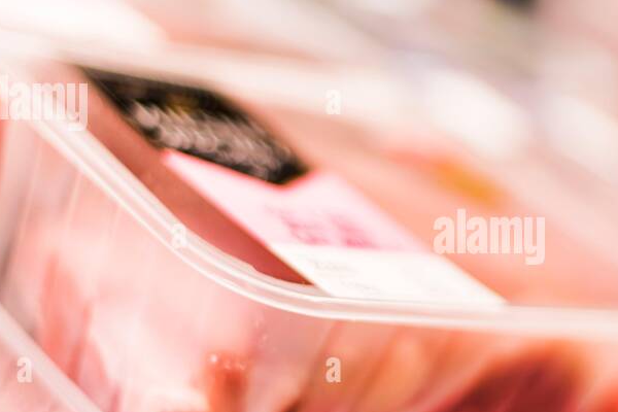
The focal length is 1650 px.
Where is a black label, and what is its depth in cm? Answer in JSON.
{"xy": [198, 125], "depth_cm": 41.5}
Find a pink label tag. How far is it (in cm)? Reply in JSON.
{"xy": [332, 235], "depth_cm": 41.3}
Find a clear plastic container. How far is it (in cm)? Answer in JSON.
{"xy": [288, 337], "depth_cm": 37.6}
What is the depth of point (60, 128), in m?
0.377
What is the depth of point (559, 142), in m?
0.502
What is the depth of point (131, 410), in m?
0.370
